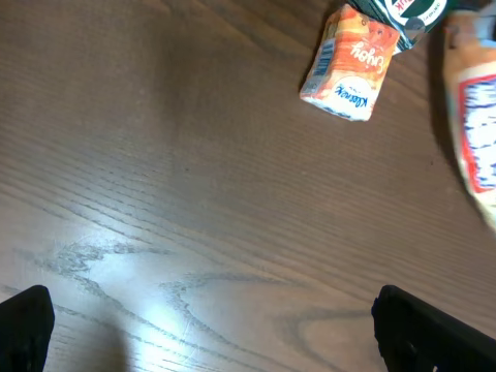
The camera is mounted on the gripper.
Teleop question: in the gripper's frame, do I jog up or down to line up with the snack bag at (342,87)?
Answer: Up.
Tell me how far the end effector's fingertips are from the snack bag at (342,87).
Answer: 21 centimeters.
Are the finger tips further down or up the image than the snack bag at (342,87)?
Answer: Down.
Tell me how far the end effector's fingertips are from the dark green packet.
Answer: 27 centimeters.
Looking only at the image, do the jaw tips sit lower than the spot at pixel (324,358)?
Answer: No.
